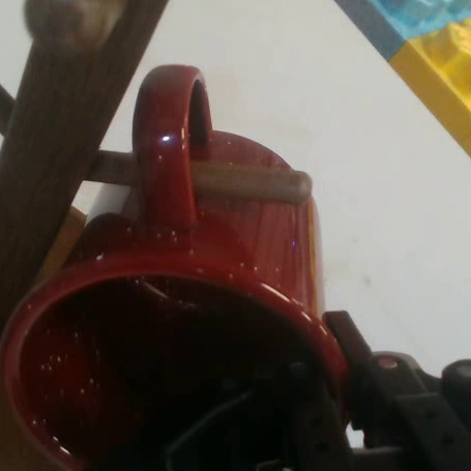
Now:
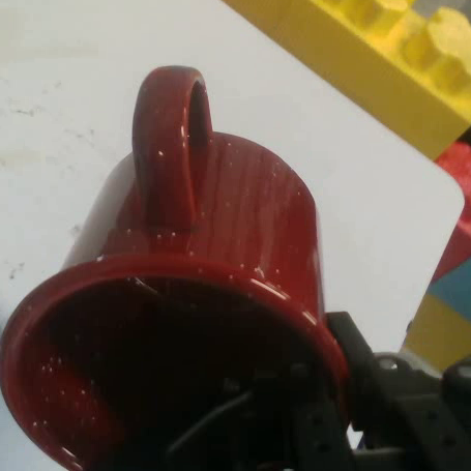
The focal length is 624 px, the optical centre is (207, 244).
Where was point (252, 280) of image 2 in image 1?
moved
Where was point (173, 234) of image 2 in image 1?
moved
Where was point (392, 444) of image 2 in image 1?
on the gripper
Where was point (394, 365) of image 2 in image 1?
on the gripper
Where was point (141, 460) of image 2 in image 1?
on the gripper
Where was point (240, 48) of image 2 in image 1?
[450, 177]
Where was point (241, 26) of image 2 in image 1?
[453, 155]
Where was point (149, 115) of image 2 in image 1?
moved
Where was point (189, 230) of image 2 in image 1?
moved
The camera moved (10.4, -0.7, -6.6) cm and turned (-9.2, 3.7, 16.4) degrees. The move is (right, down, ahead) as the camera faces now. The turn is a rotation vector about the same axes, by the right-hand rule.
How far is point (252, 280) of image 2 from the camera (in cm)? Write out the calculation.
Match in image 1: it moved, so can't triangulate
Depth by eye ≈ 13.5 cm
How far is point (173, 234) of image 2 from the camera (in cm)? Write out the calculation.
Match in image 1: it moved, so can't triangulate
Depth by eye ≈ 14.1 cm
